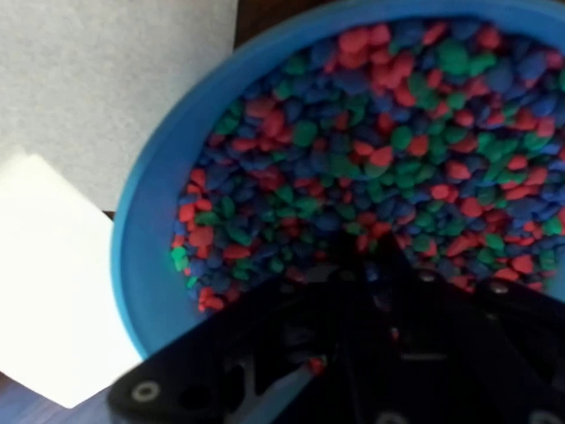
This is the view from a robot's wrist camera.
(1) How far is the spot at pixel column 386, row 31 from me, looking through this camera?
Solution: 10.5 cm
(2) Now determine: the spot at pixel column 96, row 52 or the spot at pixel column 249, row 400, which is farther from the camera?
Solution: the spot at pixel column 96, row 52
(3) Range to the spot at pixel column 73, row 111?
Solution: 16.6 cm
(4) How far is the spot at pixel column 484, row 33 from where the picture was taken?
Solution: 10.5 cm
